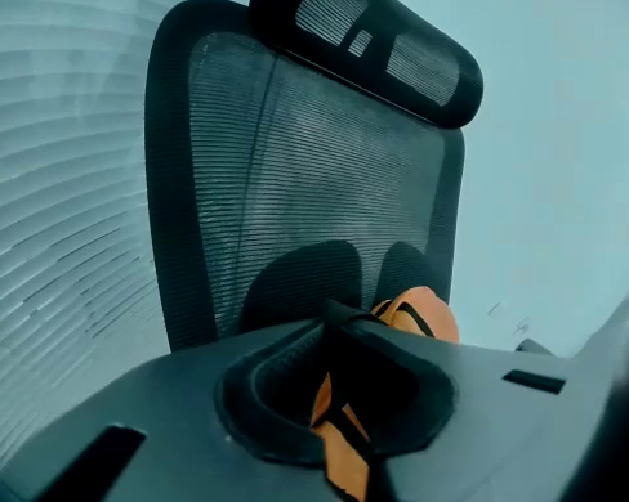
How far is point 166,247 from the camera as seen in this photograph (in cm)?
13.9

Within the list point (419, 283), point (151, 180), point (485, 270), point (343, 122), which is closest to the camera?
point (151, 180)

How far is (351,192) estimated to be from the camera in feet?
0.729

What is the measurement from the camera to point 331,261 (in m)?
0.217

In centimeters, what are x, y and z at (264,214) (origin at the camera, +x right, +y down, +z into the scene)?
(-4.8, -3.4, 18.1)

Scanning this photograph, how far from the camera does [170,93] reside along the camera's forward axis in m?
0.117

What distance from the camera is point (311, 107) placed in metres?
0.183

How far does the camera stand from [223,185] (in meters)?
0.162

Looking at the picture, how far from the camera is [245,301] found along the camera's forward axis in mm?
181

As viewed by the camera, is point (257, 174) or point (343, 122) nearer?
point (257, 174)

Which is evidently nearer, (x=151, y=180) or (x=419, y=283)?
(x=151, y=180)

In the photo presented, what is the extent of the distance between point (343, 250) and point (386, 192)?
0.345 feet

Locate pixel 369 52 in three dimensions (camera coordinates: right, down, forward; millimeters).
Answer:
(66, -247, 162)

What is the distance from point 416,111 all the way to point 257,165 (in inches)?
10.34

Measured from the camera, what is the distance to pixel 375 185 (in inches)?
9.34

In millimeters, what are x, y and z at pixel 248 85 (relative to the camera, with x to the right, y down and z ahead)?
(-70, -163, 149)

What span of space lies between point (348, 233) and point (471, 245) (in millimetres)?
475

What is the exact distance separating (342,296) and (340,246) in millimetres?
60

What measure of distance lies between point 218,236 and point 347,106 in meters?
0.215

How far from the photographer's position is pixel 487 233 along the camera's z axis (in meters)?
0.475

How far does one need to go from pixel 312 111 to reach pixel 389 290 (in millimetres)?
253

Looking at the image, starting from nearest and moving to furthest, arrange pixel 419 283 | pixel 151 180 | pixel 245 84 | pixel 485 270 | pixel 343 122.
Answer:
pixel 151 180 → pixel 245 84 → pixel 343 122 → pixel 419 283 → pixel 485 270
